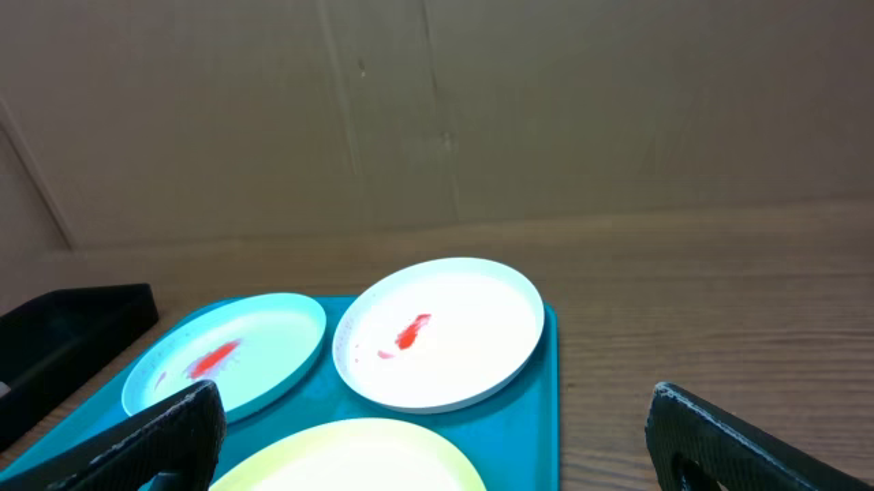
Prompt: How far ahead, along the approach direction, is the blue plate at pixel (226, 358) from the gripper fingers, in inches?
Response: 11 in.

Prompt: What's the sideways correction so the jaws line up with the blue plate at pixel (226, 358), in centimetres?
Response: Left: 21 cm.

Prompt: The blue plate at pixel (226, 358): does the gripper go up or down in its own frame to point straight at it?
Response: Down.

